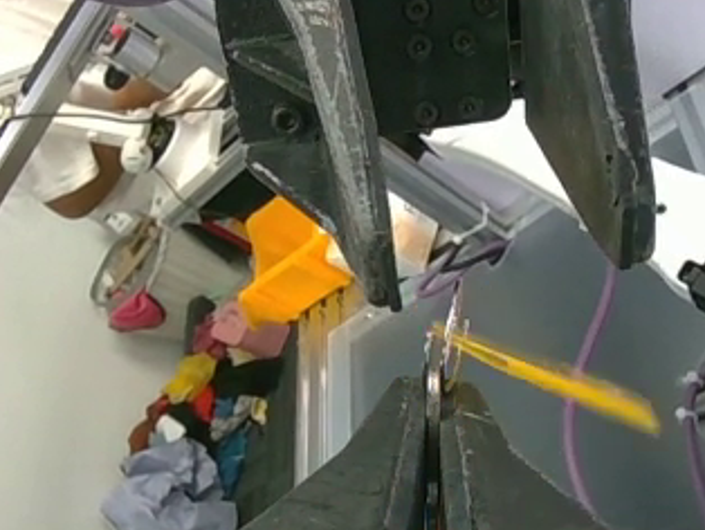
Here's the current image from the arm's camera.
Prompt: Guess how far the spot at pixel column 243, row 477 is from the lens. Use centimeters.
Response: Estimated at 248.1 cm.

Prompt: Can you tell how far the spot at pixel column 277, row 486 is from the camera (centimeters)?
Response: The spot at pixel column 277, row 486 sits about 234.0 cm away.

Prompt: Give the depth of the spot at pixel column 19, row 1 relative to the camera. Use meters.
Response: It's 1.253 m away.

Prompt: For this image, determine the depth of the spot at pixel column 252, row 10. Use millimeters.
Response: 181 mm.

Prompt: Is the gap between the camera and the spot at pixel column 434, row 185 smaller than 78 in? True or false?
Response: True

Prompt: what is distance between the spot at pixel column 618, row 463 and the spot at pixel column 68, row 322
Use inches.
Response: I get 91.6 in.

